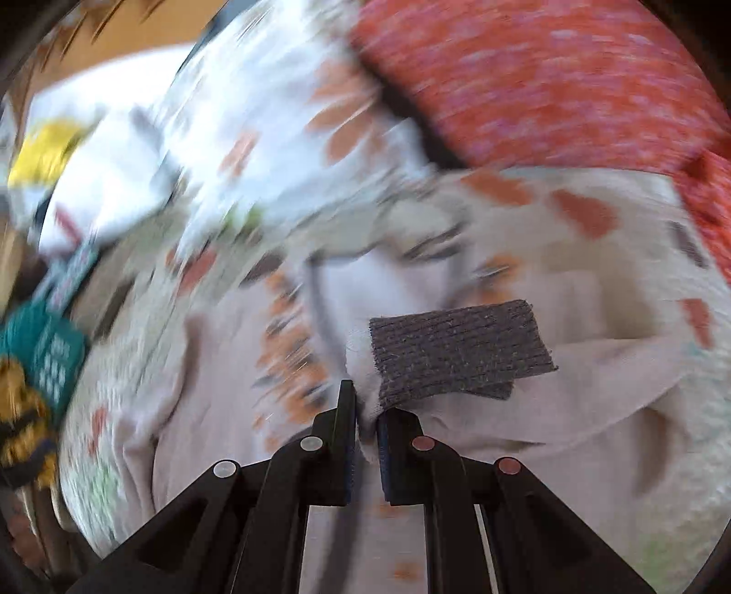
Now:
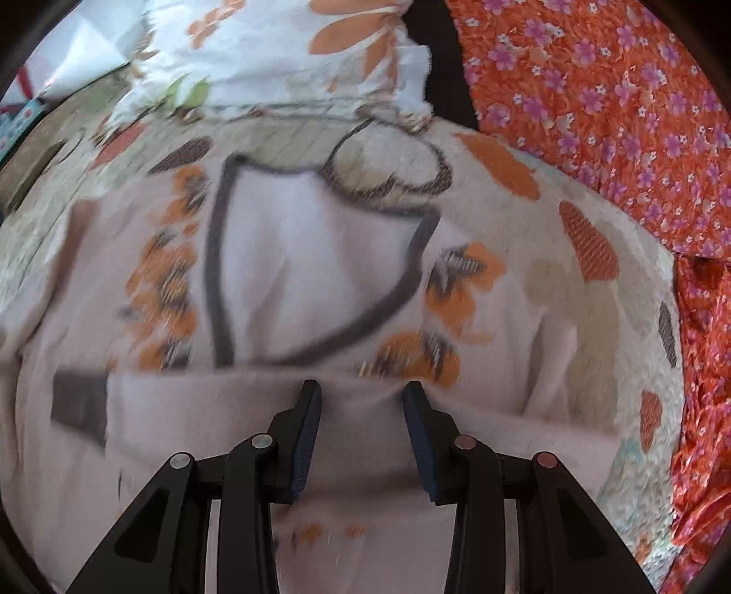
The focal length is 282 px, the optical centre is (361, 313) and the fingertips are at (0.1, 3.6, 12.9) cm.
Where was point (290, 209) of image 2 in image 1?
[365, 280]
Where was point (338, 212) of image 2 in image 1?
[397, 271]
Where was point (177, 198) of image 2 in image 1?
[277, 296]
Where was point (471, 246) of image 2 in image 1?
[497, 256]
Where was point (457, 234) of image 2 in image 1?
[484, 252]
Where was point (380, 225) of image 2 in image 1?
[428, 269]
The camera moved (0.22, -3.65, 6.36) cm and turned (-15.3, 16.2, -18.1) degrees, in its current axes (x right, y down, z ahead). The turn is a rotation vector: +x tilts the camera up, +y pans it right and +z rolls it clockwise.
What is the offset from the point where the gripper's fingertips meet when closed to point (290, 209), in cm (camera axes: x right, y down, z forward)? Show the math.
In image 1: (365, 280)
Lens distortion: too large to triangulate
Depth by eye ≈ 15.8 cm
Right of the camera ≈ -4.3 cm
Down from the camera ≈ -6.3 cm
Offset = (right, down, depth) − fingertips = (-4.3, -6.3, 15.8) − (0.1, 3.6, 12.9) = (-4.4, -9.9, 2.9) cm
Between the fingers? no
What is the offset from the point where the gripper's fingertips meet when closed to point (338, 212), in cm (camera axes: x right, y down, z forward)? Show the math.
In image 1: (397, 271)
Lens distortion: too large to triangulate
Depth by eye ≈ 15.1 cm
Right of the camera ≈ -1.3 cm
Down from the camera ≈ -5.7 cm
Offset = (right, down, depth) − fingertips = (-1.3, -5.7, 15.1) − (0.1, 3.6, 12.9) = (-1.4, -9.3, 2.2) cm
Between the fingers? no
